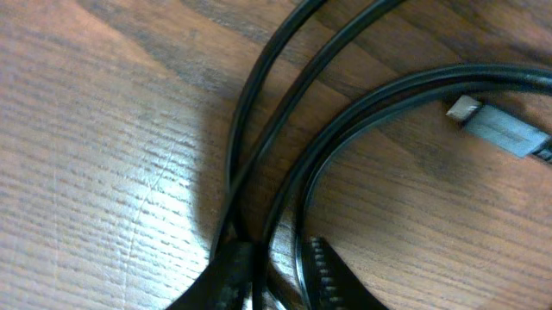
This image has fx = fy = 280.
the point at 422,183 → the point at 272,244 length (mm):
56
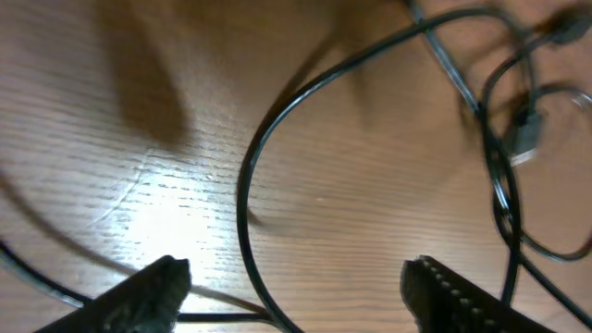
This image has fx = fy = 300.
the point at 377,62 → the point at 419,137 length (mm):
50
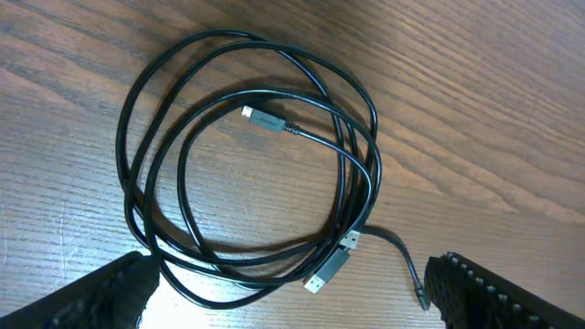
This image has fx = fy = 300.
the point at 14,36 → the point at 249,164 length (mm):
131
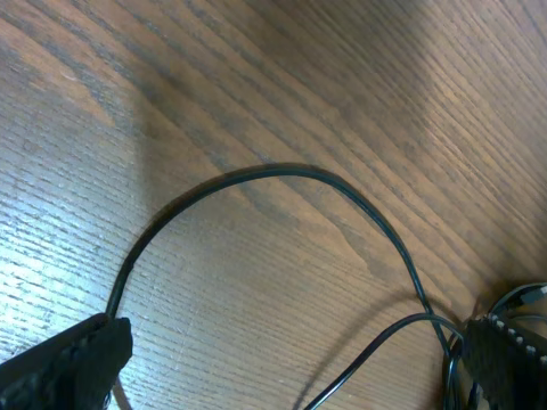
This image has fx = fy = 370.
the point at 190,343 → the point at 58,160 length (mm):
112
